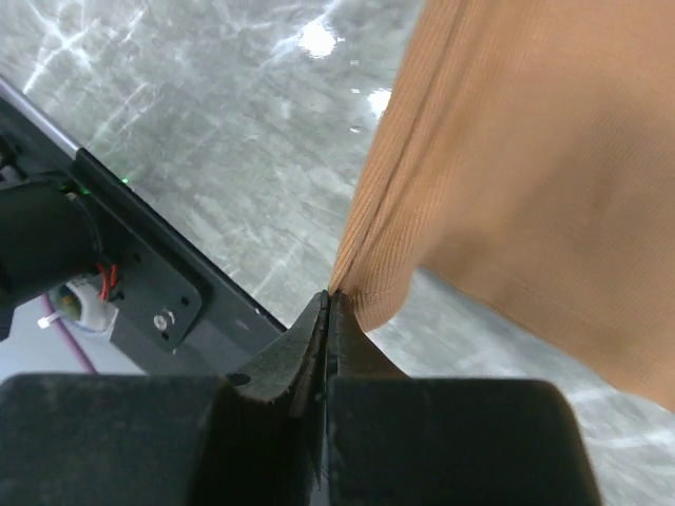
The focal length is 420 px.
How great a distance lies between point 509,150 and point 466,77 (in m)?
0.031

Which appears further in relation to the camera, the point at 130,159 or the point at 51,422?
the point at 130,159

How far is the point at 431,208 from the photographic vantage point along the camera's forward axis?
0.536 feet

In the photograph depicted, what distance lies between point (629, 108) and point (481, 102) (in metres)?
0.046

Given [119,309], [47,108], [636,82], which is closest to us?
[636,82]

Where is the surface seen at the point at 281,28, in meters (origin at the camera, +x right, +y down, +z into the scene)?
(-0.027, -0.093, 0.172)

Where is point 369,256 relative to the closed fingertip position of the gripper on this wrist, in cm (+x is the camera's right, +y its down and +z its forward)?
(1.4, -1.6, 1.2)

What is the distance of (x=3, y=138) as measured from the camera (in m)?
0.257

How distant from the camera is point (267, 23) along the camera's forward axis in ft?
0.568

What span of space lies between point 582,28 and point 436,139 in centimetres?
5.6

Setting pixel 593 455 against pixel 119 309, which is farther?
pixel 119 309

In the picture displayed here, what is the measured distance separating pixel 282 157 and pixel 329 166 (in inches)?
0.98

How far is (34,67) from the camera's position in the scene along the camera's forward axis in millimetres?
237

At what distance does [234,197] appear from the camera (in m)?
0.218

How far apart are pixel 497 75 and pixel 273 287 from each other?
153 mm

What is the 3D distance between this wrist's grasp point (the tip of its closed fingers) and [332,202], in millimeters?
62

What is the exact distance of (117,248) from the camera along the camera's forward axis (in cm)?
25.5

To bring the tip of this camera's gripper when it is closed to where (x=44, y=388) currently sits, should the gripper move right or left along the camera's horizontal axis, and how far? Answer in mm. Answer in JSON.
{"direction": "left", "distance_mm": 19}

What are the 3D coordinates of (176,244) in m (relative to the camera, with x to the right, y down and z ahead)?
(-0.101, -0.004, 0.246)

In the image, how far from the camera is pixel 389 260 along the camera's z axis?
0.165m

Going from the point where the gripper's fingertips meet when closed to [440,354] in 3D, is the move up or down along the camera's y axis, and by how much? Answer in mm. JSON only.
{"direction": "down", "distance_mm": 33}

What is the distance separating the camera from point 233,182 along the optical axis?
214 mm

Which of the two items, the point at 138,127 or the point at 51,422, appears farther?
the point at 138,127

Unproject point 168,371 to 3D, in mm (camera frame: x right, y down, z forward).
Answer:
(-130, 88, 300)

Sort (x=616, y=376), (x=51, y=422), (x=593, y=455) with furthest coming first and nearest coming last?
(x=593, y=455) → (x=616, y=376) → (x=51, y=422)

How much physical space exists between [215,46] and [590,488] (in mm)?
207

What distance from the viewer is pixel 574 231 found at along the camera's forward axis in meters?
0.154
